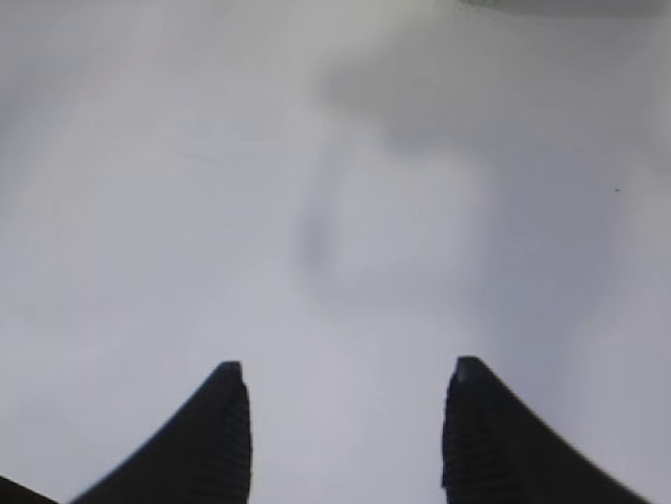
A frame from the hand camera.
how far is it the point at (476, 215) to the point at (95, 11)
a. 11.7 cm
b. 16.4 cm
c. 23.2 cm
c. 23.2 cm
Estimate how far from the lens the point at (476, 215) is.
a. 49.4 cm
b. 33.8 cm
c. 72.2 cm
b. 33.8 cm
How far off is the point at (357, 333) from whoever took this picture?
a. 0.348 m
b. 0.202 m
a. 0.348 m
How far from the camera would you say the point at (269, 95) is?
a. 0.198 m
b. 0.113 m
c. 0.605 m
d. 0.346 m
d. 0.346 m
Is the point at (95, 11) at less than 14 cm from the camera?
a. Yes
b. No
b. No
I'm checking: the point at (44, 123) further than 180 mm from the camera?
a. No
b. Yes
b. Yes
